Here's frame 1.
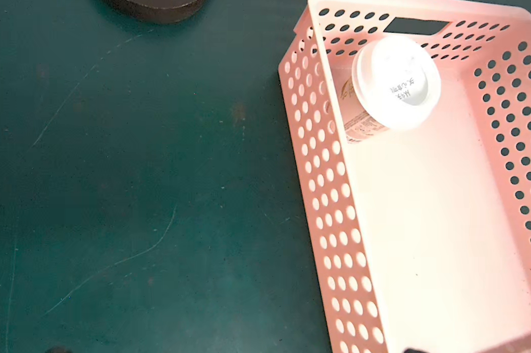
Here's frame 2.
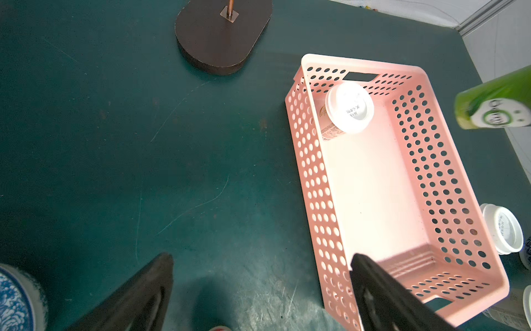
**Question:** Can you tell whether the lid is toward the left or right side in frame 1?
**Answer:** right

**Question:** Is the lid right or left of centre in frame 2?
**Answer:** right

